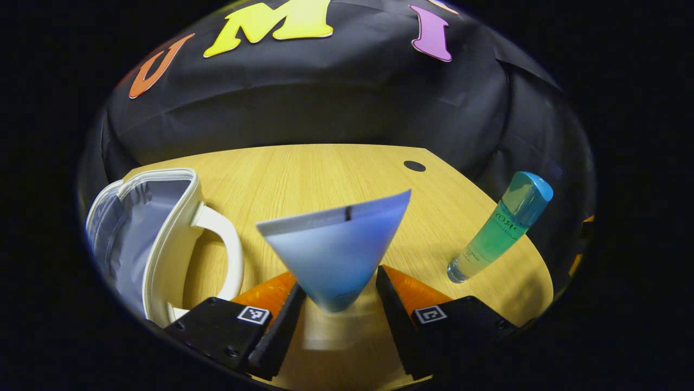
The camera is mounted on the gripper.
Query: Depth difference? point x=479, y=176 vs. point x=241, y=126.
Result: 149 mm behind.
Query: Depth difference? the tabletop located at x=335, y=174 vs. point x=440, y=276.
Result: 145 mm behind.
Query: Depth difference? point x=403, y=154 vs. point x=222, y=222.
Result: 254 mm behind.
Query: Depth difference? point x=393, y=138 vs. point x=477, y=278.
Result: 295 mm behind.
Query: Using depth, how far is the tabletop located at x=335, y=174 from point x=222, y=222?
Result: It comes to 195 mm.
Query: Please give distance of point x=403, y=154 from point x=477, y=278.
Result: It comes to 338 mm.
